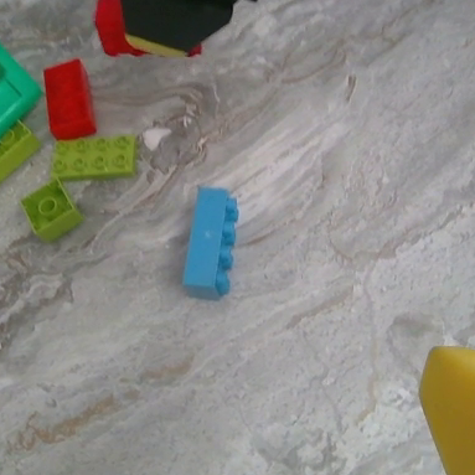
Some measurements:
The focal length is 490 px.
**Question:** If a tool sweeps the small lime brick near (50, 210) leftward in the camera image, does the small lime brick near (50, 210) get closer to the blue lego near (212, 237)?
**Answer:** No

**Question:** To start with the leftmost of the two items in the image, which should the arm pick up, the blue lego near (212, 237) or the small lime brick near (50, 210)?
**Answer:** The small lime brick

